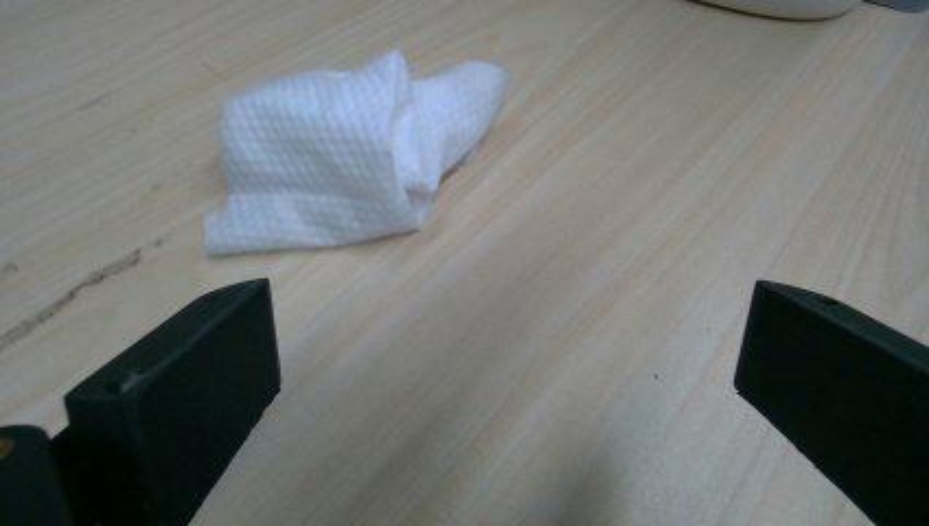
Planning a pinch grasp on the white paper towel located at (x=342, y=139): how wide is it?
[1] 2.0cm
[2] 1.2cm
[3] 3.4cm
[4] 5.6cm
4
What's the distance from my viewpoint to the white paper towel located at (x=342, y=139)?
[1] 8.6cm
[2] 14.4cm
2
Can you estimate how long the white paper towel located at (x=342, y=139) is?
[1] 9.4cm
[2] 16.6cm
1
